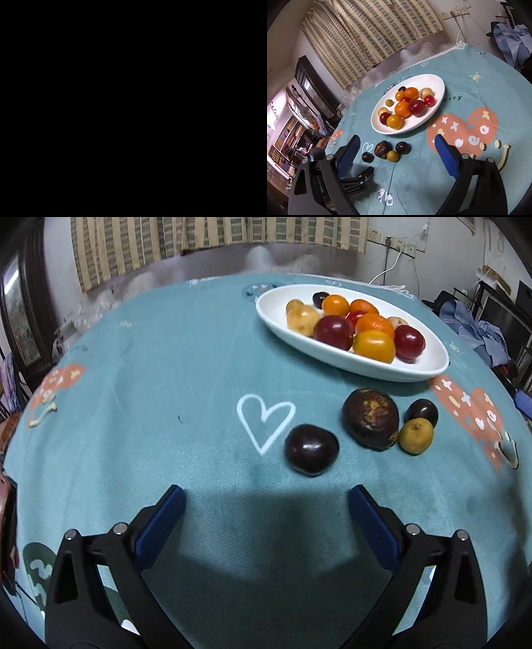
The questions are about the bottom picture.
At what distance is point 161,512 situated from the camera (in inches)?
3.13

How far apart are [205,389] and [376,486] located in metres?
0.146

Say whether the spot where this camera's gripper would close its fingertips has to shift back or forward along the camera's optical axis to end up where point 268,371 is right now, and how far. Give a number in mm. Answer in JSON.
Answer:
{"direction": "forward", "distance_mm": 45}

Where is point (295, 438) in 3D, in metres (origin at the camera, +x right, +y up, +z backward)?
(0.016, -0.006, -0.112)

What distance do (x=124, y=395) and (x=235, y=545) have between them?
0.533 feet

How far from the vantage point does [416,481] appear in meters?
0.110

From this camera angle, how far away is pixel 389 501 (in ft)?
0.340

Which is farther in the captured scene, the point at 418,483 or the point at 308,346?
the point at 308,346

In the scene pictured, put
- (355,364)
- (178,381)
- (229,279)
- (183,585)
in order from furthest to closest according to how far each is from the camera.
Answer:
(229,279) > (178,381) > (355,364) > (183,585)

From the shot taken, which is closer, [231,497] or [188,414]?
[231,497]

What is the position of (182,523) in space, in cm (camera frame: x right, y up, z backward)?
(-4.7, -5.4, -9.9)

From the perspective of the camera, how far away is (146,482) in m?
0.112

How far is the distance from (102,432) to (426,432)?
0.252 m

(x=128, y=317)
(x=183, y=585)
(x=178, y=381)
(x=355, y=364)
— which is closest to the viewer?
(x=183, y=585)

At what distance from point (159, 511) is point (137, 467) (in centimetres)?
5.6

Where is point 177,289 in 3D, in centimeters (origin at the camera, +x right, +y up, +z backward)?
(-21.5, 33.6, -38.0)

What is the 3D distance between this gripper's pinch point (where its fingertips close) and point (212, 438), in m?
0.045

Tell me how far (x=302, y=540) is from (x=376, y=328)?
20.1 cm

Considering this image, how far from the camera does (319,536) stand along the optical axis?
96 mm

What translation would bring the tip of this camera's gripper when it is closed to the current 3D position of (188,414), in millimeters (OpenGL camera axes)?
(-58, 45, -15)

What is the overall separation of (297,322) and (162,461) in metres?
0.175

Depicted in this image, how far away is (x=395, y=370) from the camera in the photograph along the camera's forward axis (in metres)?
0.133

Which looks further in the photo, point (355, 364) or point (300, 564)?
point (355, 364)

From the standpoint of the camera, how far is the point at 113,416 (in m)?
0.142

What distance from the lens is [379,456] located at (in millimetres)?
123

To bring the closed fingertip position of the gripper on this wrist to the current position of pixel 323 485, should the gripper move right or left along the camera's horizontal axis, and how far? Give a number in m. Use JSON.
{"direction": "right", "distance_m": 0.034}

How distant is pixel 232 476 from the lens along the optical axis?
0.118 metres
